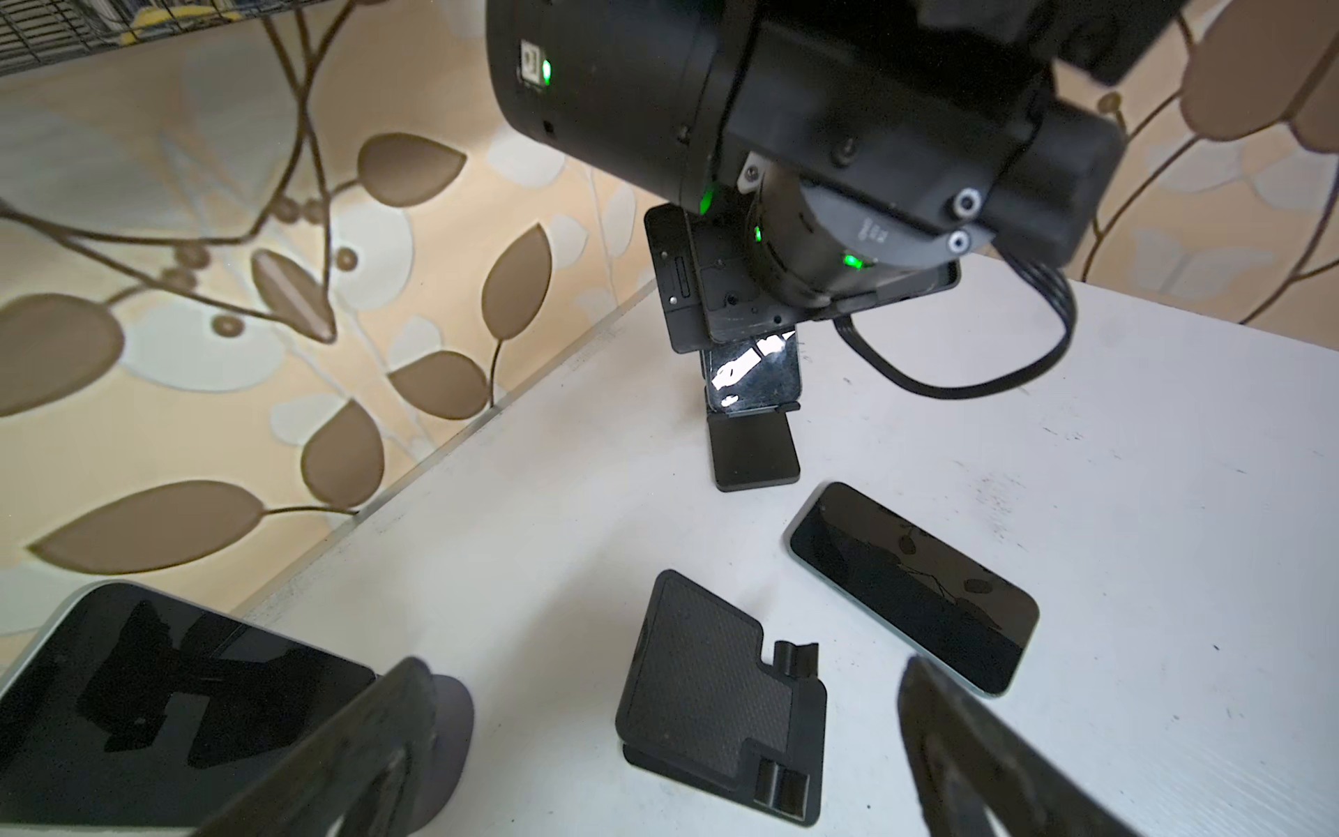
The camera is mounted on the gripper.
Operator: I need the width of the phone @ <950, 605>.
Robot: 7 centimetres
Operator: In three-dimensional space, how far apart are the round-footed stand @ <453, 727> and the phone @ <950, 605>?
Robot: 33 centimetres
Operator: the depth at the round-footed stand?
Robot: 31 centimetres
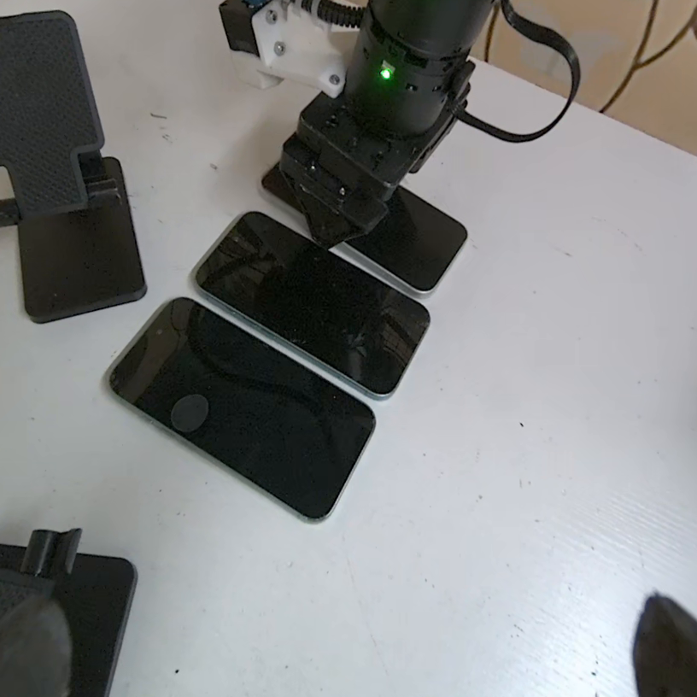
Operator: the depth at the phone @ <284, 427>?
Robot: 33 centimetres
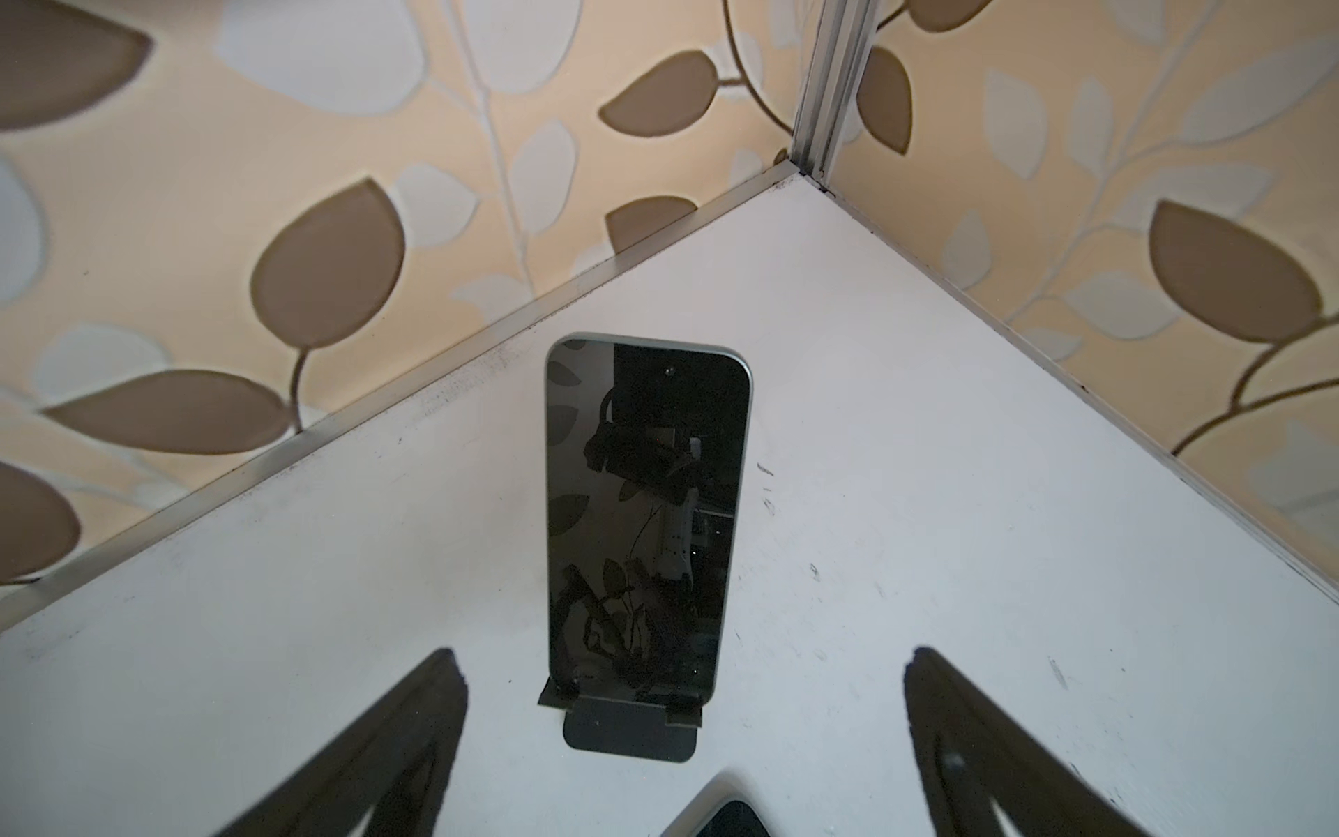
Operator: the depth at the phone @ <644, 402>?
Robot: 16 centimetres
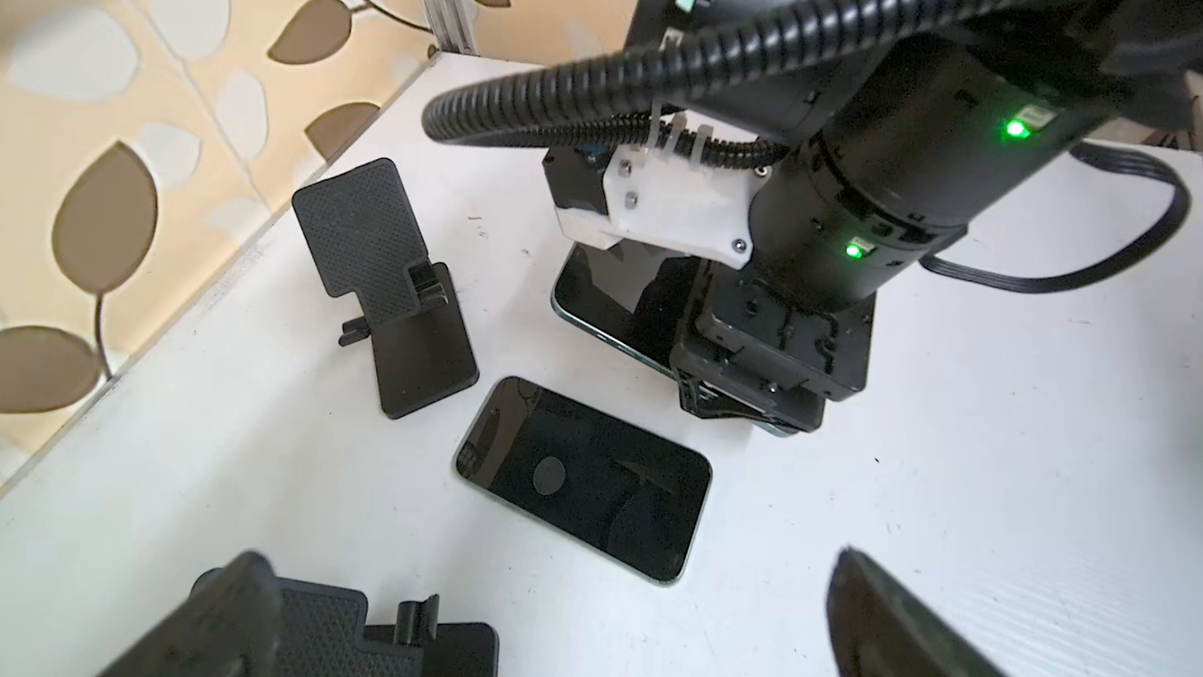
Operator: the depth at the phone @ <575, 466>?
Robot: 33 centimetres
